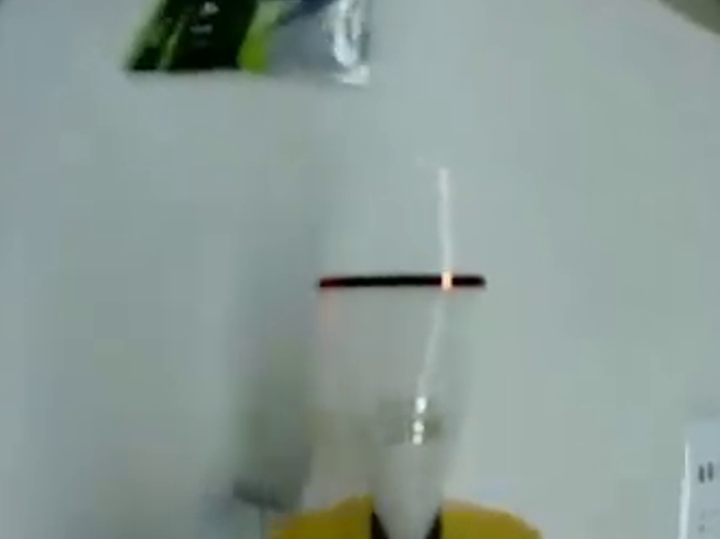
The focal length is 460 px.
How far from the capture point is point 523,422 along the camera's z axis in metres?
0.218

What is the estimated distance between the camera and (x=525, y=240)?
25.0 centimetres

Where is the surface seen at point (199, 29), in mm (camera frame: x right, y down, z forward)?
(-112, -162, 264)

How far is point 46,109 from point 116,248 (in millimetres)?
124

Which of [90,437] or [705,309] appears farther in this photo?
[705,309]

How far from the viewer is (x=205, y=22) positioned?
26.6 centimetres

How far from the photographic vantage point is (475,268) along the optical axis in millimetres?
240

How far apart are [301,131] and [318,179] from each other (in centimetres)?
3.3

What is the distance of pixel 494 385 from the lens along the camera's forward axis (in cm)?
22.2

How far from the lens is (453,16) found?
0.299 meters

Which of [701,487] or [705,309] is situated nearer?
[701,487]

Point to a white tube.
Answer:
(396, 370)

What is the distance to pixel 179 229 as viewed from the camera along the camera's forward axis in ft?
0.735

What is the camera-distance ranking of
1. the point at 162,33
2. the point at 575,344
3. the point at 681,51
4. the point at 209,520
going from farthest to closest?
the point at 681,51 > the point at 162,33 > the point at 575,344 > the point at 209,520

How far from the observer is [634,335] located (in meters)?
0.242

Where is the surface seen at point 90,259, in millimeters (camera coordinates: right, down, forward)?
(-144, -7, 212)

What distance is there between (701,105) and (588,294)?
0.273 meters

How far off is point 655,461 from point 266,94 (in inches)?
12.91
